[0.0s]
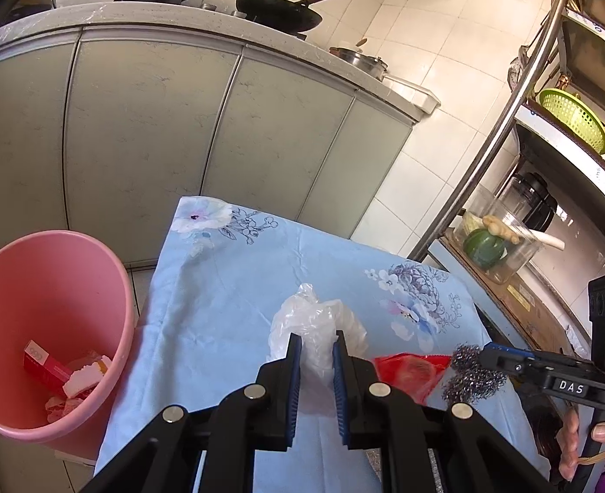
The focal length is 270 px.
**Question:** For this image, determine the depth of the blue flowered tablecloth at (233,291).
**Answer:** about 26.6 cm

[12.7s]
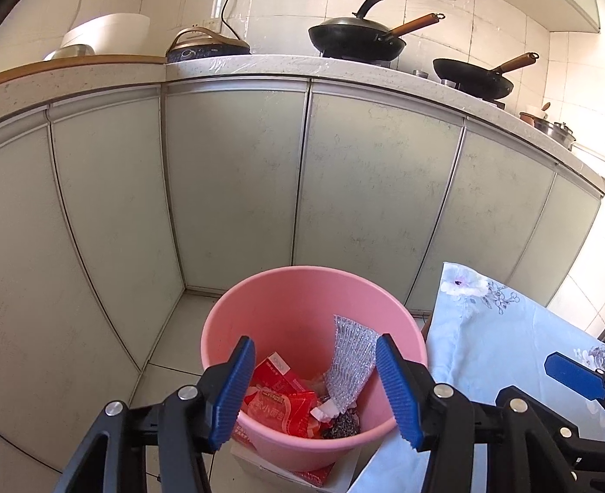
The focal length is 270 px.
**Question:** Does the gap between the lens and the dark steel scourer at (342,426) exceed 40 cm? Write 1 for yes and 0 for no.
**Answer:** 0

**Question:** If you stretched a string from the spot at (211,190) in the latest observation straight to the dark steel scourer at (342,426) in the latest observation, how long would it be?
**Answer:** about 63.6 cm

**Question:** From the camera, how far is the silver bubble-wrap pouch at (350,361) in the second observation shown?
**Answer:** about 33.5 cm

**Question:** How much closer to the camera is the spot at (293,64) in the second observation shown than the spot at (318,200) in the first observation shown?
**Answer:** 51.0 cm

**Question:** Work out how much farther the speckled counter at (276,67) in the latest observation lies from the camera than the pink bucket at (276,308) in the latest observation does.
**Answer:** about 16.9 cm

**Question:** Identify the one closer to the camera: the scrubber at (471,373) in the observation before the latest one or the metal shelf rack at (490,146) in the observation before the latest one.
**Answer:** the scrubber

